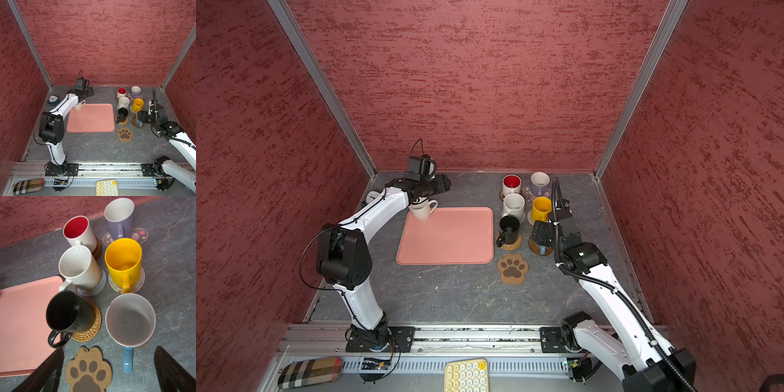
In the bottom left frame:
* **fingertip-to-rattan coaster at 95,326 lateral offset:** 3.1 cm left
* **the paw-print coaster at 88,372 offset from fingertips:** 4.4 cm left; 19.7 cm down; 9.4 cm forward
